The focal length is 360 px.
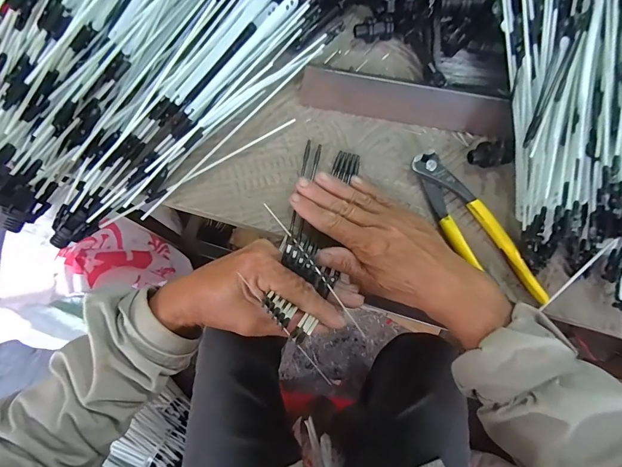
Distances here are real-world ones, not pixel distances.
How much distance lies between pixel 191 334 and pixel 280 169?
0.537ft

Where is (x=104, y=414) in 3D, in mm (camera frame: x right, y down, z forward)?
(-151, 132, 265)

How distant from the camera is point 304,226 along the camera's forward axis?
325 mm

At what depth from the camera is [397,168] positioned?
0.344 m

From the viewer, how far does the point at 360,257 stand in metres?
0.295

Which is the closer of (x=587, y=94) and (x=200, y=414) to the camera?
(x=587, y=94)

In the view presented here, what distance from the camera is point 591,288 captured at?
32.4cm

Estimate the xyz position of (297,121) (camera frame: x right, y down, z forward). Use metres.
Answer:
(-0.013, -0.109, 0.352)

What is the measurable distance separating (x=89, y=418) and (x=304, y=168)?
0.855 ft

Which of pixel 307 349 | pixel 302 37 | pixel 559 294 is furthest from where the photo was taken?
pixel 307 349

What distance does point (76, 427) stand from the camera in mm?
261

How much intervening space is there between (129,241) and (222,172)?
0.604 meters

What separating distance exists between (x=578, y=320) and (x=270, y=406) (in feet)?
1.260

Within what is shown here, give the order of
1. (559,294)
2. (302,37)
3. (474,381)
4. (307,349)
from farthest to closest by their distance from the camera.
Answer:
(307,349) → (302,37) → (559,294) → (474,381)

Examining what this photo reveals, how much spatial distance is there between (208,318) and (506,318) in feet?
0.719

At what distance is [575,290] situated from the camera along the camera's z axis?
1.057 feet

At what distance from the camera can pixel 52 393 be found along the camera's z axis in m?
0.263

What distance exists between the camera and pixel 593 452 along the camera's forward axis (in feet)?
0.733

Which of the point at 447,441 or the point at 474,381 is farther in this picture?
the point at 447,441

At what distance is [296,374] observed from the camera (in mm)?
1062

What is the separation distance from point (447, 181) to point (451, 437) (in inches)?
14.78

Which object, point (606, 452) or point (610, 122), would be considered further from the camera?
point (610, 122)

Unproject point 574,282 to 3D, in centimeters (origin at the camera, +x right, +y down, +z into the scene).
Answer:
(22.9, 4.2, 31.6)
